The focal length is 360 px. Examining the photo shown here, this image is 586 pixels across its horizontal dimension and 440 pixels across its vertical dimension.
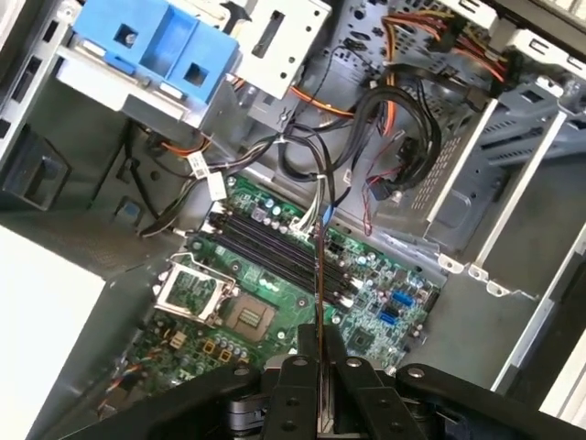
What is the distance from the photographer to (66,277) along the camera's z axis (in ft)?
0.70

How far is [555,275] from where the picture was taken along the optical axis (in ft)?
0.72

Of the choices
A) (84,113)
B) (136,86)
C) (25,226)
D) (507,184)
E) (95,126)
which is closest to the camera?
(136,86)

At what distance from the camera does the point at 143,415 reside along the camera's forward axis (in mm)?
85

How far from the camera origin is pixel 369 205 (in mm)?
362

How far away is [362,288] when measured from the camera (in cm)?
36.1

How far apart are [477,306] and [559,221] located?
94 millimetres

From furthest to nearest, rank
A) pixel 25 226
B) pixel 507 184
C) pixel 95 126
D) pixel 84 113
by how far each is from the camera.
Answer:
pixel 507 184 > pixel 95 126 > pixel 84 113 > pixel 25 226

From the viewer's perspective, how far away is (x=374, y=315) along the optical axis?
0.36m

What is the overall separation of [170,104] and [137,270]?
0.423ft

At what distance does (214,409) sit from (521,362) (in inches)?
7.79

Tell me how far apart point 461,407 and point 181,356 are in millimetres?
318

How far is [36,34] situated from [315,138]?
226mm

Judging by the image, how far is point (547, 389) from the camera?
0.684 ft

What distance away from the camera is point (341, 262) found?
349 millimetres

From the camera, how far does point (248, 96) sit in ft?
0.99

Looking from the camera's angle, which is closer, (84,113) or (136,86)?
(136,86)

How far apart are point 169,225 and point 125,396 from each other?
0.16m

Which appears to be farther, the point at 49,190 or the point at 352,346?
the point at 352,346

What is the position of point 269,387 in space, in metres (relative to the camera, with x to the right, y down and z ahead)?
(-0.007, 0.049, 0.109)

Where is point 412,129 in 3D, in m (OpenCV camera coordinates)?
(0.118, -0.093, 0.357)

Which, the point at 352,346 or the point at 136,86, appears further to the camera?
the point at 352,346

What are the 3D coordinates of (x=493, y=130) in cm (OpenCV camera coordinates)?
(16.2, -7.6, 29.2)
